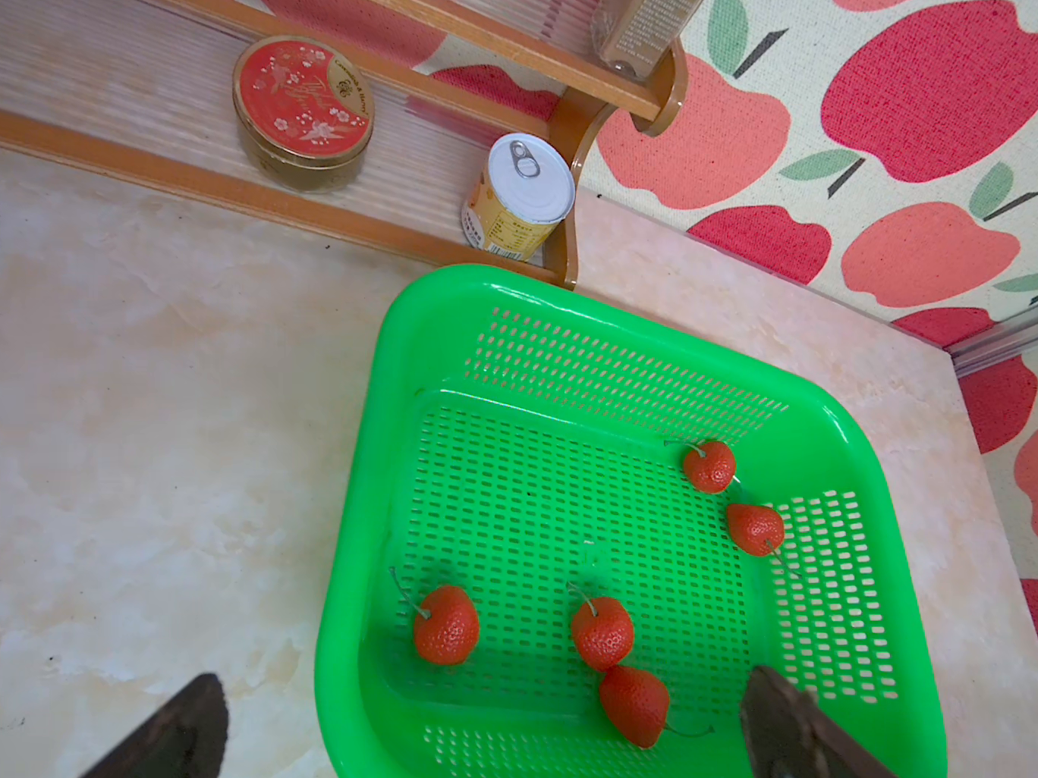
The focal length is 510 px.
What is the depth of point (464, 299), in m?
0.301
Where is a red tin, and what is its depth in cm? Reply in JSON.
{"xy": [302, 109], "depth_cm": 36.4}
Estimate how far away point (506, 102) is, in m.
0.484
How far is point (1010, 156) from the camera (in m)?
0.480
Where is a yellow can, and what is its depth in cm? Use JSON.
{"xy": [519, 196], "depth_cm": 38.4}
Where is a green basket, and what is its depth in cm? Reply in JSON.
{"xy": [357, 559], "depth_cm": 22.1}
